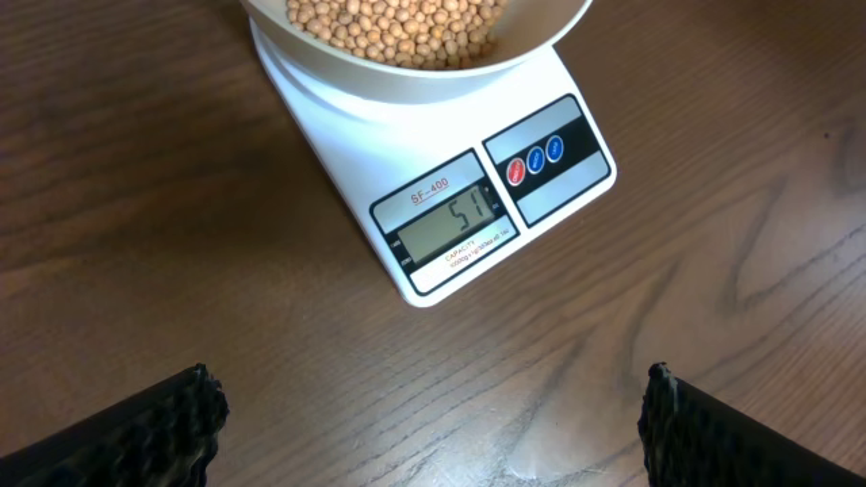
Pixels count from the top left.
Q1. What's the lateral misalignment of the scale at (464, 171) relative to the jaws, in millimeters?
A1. 16 mm to the right.

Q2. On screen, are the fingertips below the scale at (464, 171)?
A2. Yes.

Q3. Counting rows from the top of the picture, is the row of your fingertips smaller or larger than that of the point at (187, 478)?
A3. Smaller.

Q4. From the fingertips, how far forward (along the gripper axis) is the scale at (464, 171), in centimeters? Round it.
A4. Around 16 cm.

